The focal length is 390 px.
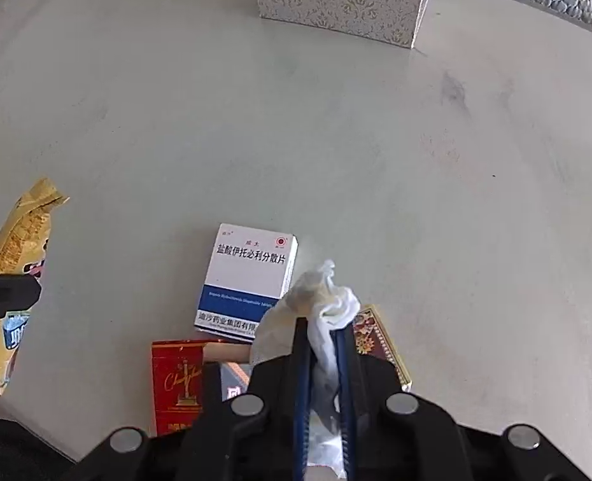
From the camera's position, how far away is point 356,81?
37.2cm

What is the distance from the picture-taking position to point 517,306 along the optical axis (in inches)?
11.09

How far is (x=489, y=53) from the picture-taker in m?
0.38

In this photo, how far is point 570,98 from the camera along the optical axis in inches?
13.75

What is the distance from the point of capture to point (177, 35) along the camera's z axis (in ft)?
1.39

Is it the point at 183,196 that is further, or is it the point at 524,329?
the point at 183,196

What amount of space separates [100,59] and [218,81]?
19.2cm

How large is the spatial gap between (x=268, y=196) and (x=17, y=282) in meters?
0.22

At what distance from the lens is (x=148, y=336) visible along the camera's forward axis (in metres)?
0.30

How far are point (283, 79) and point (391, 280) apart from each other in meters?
0.23

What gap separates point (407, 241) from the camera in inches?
12.20

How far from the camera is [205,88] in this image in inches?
15.21

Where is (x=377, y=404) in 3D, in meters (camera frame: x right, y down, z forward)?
(0.016, 0.034, 0.076)

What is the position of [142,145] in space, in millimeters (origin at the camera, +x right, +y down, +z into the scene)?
(-157, -95, 368)

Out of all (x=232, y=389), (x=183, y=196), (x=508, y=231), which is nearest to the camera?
(x=232, y=389)

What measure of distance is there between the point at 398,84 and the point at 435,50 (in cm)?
7.5

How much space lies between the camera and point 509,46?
380 millimetres

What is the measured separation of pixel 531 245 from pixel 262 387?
0.30 metres

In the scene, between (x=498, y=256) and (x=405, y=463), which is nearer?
(x=405, y=463)

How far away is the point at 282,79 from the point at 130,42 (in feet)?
0.75

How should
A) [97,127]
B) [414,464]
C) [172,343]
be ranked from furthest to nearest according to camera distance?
[97,127]
[172,343]
[414,464]

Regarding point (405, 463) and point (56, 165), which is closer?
point (405, 463)

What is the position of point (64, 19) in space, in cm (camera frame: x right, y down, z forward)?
(-38.8, -35.6, 48.4)
